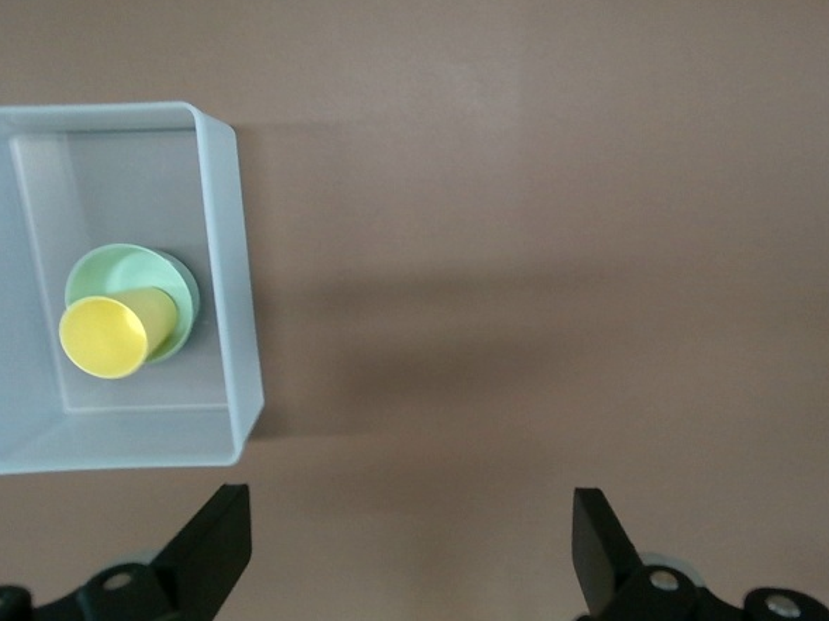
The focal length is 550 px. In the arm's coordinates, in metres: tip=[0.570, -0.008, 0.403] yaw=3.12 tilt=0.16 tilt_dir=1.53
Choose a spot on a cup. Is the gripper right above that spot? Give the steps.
Cup: at (111, 331)
Going straight down, the gripper lands at: (439, 252)
Error right in the picture ≈ -0.281 m
Error up in the picture ≈ -0.042 m
Picture right, in the arm's axes = (cos(yaw), sin(yaw)) = (cos(3.12), sin(3.12)) = (-1.000, 0.022)
Picture up, in the arm's axes = (-sin(yaw), cos(yaw)) = (-0.022, -1.000)
Move = error right × picture right + error up × picture up = -0.281 × (-1.000, 0.022) + (-0.042) × (-0.022, -1.000) = (0.282, 0.036) m
Target = tip + move = (0.570, -0.008) + (0.282, 0.036) = (0.852, 0.028) m
Length of the move = √(0.282² + 0.036²) = 0.284 m
Lined up (within 0.02 m)? 0.284 ≥ 0.02, so no
